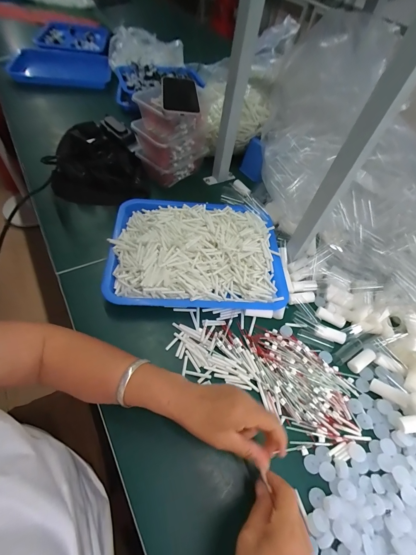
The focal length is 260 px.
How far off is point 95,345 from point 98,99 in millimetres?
765

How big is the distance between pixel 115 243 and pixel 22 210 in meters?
1.140

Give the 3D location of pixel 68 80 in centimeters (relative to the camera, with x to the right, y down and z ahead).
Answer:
(-43.3, -61.2, 80.1)

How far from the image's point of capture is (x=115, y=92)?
28.98 inches

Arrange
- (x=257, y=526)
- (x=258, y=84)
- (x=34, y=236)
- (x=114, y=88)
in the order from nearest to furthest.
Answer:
(x=257, y=526)
(x=258, y=84)
(x=114, y=88)
(x=34, y=236)

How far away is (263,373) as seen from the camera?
404mm

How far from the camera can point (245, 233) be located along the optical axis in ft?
1.719

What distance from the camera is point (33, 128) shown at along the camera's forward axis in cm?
89.9

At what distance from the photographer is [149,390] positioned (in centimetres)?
31.5

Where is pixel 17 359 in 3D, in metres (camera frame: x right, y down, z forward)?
(-0.218, 0.094, 0.295)

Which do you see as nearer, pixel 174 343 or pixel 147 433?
pixel 147 433

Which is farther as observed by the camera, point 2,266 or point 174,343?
point 2,266

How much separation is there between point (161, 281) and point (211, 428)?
0.794ft

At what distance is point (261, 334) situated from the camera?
1.478ft

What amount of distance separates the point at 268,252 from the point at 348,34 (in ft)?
1.601

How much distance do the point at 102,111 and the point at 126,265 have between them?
606 millimetres

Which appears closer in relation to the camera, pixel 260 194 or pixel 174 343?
pixel 174 343

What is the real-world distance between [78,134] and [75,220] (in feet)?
0.783

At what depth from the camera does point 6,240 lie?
52.90 inches

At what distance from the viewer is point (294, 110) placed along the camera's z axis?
1.880ft

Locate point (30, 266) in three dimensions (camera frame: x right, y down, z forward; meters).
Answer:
(-0.995, -0.059, 1.444)

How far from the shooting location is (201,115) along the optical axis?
22.38 inches

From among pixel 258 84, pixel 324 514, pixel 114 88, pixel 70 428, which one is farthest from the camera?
pixel 114 88
